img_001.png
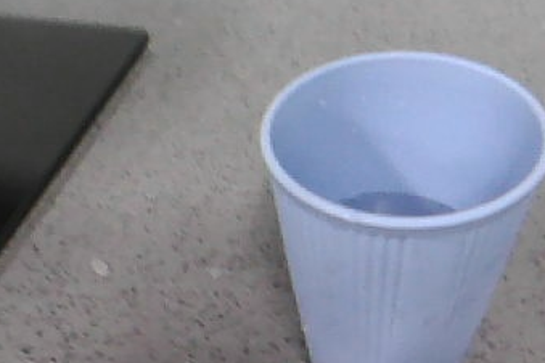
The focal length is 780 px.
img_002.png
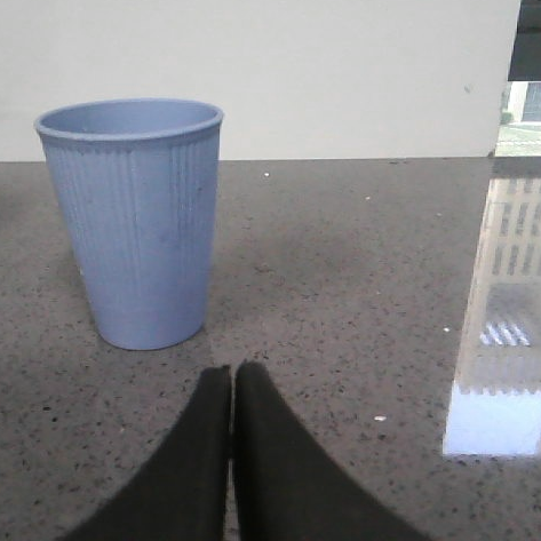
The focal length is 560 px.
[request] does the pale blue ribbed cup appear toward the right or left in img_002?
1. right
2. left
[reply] 2
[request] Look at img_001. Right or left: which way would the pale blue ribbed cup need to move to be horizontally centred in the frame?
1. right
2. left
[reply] 2
